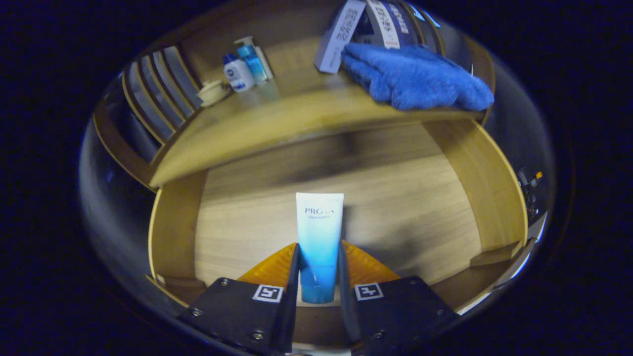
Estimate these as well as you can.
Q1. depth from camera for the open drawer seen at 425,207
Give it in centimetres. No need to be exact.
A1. 18 cm

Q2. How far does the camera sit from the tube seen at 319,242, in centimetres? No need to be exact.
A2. 12 cm

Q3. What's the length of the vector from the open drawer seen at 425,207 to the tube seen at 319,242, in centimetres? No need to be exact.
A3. 16 cm

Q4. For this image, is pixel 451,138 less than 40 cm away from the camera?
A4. Yes

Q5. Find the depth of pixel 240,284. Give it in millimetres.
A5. 60 mm

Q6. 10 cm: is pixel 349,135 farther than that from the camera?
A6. Yes

